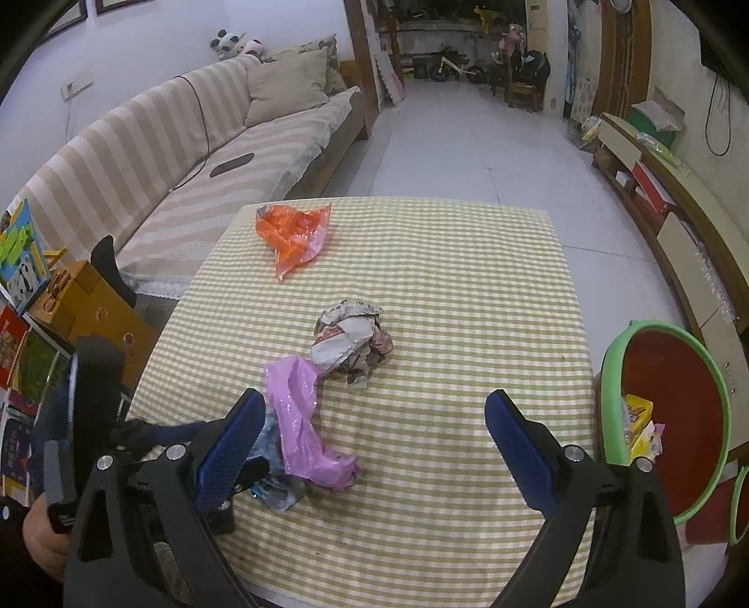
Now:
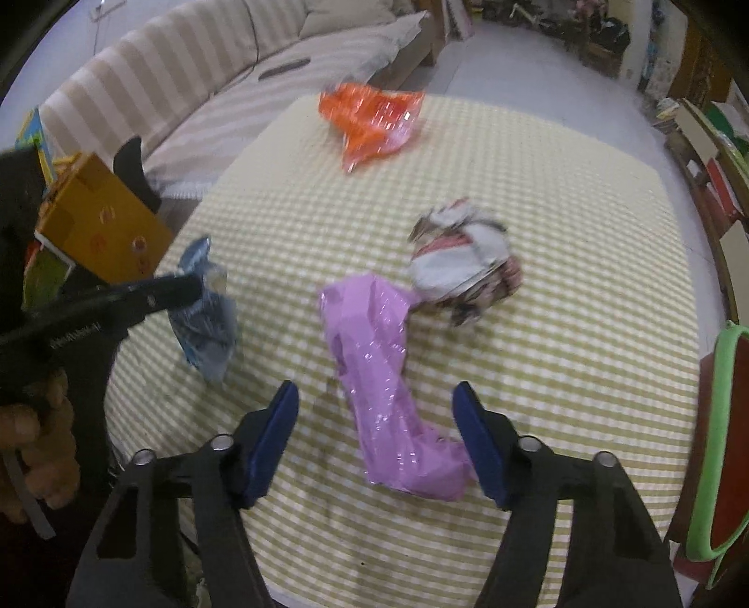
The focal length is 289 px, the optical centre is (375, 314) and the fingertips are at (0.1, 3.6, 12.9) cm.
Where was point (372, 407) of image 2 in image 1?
[291, 434]
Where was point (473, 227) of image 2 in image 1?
[345, 321]
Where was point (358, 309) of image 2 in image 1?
[283, 379]
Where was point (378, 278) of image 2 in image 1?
[301, 359]
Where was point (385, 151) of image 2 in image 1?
[306, 260]
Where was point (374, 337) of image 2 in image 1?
[291, 395]
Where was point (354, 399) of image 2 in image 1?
[282, 432]
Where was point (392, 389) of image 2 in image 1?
[299, 423]
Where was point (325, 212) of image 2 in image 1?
[266, 314]
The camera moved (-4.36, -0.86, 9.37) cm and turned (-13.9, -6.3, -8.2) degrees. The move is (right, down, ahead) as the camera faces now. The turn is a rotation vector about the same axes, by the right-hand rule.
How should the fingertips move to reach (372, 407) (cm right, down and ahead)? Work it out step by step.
Same point in image 1: (291, 434)
Lens distortion: too large to triangulate
Depth by eye: about 11.2 cm
Right of the camera = (x - centre x) * depth / focal length = (372 - 375) * 11.2 / 289 = -0.1 cm
Down from the camera = (y - centre y) * depth / focal length = (407 - 314) * 11.2 / 289 = 3.6 cm
From the fingertips = (right, down, depth) - fingertips = (-0.1, 3.6, 11.2) - (0.1, 3.6, 12.9) = (-0.2, 0.0, -1.7) cm
Between the fingers? yes
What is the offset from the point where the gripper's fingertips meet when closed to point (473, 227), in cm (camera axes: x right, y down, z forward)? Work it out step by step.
Same point in image 1: (345, 321)
Lens distortion: too large to triangulate
Depth by eye: about 13.7 cm
Right of the camera: about 5.1 cm
Down from the camera: about -4.5 cm
From the fingertips = (right, down, depth) - fingertips = (5.1, -4.5, 13.7) - (0.1, 3.6, 12.9) = (5.0, -8.1, 0.8) cm
Between the fingers? no
